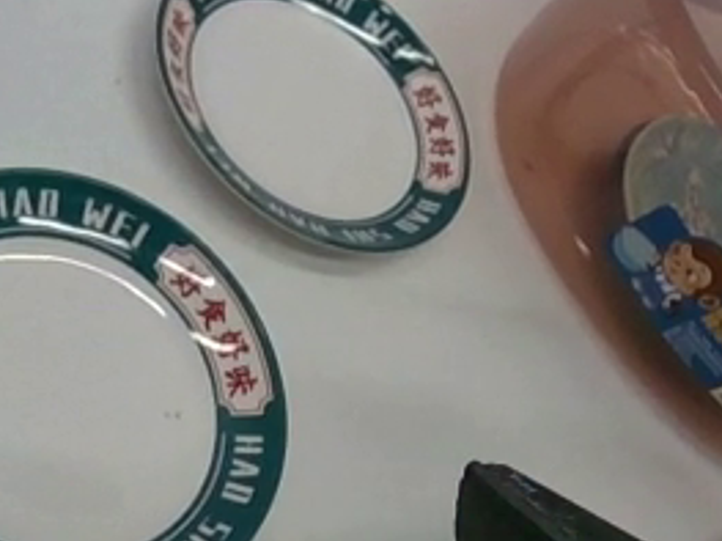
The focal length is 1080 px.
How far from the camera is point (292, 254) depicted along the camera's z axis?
0.554 metres

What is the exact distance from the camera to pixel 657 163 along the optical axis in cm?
59.5

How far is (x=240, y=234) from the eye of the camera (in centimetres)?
54.1

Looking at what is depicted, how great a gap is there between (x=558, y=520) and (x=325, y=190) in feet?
1.542

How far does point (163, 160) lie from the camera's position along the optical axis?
1.755 ft

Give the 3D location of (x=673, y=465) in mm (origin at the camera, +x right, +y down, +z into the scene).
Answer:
(177, 113, 645)

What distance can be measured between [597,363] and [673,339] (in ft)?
0.153

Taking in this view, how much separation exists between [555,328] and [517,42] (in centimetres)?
20.0

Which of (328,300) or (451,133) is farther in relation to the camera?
(451,133)

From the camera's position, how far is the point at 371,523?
501 mm

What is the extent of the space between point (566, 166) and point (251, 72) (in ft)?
0.630

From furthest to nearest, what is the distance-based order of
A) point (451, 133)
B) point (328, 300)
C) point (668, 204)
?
1. point (451, 133)
2. point (668, 204)
3. point (328, 300)

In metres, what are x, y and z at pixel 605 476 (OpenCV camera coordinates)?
(0.131, 0.113, 0.607)

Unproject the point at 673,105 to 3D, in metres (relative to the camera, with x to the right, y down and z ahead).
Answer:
(0.152, -0.080, 0.576)

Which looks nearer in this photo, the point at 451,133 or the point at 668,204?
the point at 668,204

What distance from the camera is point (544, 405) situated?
0.607m

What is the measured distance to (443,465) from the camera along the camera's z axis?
54.4 centimetres

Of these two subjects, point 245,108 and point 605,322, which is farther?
point 605,322

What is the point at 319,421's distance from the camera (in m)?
0.513

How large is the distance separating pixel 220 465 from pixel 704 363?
11.56 inches

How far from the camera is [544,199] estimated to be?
663 millimetres

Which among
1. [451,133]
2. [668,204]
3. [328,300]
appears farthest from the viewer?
[451,133]

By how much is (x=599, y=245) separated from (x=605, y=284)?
2.3cm
